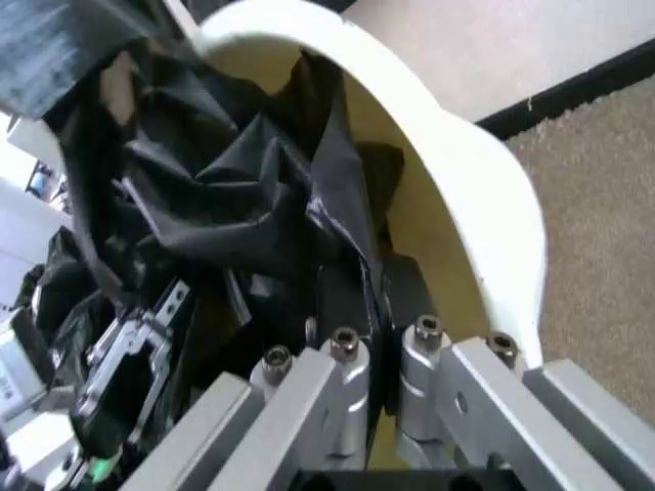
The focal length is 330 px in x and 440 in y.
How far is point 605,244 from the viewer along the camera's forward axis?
1.554 feet

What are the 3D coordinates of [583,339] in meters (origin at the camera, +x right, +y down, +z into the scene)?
(0.359, 0.093, 0.456)

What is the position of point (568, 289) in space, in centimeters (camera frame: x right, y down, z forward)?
(35.8, 4.4, 48.4)

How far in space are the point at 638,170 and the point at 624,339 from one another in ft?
0.623

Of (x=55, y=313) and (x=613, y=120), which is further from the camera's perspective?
(x=55, y=313)

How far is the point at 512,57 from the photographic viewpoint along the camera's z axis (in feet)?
1.643

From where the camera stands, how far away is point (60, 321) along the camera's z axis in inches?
30.84

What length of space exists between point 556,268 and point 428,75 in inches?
11.72

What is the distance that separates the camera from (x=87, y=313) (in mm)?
767

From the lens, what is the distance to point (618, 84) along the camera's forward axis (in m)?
0.512

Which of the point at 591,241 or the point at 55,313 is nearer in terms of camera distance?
the point at 591,241

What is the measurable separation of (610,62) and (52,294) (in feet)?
3.739

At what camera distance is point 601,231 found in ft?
1.580

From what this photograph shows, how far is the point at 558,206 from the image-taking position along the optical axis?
52.4 centimetres

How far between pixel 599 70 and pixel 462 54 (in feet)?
0.695

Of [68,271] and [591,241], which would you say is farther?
[68,271]

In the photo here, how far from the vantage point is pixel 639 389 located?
0.408 m

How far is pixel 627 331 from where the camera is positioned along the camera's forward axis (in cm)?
43.0

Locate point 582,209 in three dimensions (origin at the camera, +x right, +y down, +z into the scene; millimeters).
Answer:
(395, -46, 503)

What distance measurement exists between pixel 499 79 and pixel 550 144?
126 millimetres

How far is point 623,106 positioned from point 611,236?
0.164m
